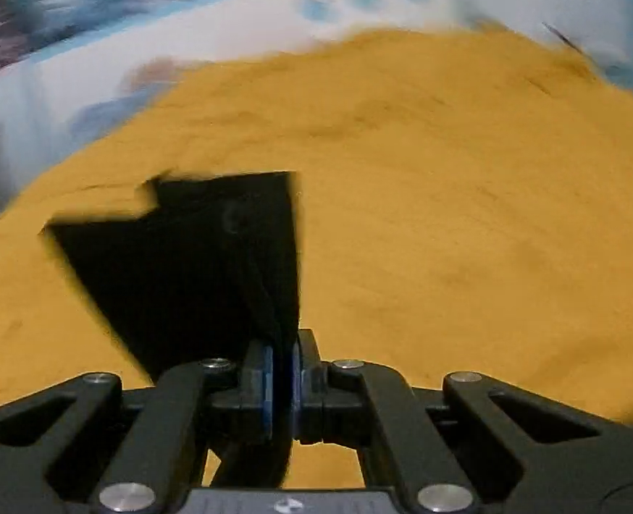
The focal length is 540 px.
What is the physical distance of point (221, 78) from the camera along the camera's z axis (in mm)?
1382

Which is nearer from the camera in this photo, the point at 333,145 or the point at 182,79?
the point at 333,145

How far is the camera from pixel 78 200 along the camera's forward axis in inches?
40.72

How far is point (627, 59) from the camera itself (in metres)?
1.926

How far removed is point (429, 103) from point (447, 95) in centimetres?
5.4

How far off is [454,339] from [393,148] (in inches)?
22.78

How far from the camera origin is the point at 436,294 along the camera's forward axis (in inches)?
21.61

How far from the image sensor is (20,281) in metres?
0.781

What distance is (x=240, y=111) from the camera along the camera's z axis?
128.7cm

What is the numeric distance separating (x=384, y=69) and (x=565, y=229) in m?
0.832

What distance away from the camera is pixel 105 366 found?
55.9cm

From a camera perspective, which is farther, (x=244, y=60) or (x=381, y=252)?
(x=244, y=60)

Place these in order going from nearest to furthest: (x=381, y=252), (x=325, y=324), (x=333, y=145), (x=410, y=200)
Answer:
(x=325, y=324) < (x=381, y=252) < (x=410, y=200) < (x=333, y=145)

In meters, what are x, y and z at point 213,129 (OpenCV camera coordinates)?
(-0.245, -0.302, 1.242)

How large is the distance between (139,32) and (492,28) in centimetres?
115.3

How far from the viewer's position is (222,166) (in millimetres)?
1120

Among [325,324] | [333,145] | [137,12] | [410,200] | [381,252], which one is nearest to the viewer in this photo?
[325,324]

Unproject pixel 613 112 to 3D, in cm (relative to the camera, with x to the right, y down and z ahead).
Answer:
(57.7, -26.4, 89.6)

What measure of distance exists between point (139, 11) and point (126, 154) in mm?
778

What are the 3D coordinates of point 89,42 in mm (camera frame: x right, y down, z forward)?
(-776, -729, 1622)

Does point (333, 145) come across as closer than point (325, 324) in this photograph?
No

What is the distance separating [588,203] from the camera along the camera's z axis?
0.620m

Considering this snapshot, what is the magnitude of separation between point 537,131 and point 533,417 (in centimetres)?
92.0
